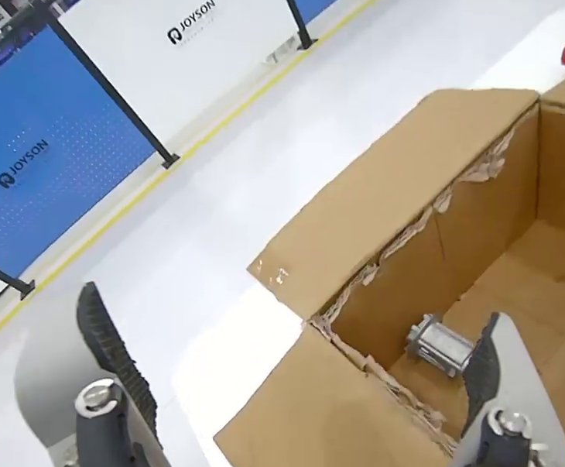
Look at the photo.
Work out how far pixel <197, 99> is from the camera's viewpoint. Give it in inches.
113.4 inches.
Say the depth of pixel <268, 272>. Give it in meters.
0.355 meters.
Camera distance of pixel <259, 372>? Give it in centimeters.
47.6 centimeters.
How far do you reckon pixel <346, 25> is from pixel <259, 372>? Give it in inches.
129.7 inches.
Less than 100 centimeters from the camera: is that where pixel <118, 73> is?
No.
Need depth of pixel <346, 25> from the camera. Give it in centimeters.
317.3 centimeters.
